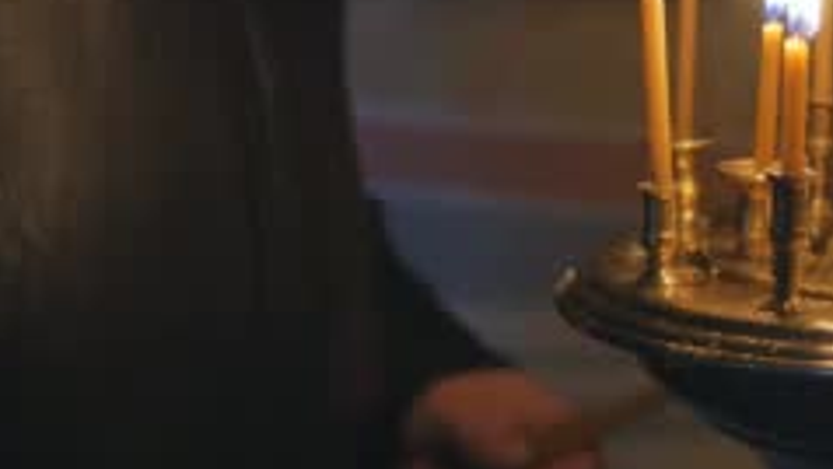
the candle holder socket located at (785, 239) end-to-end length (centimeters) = 4
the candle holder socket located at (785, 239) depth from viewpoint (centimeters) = 111
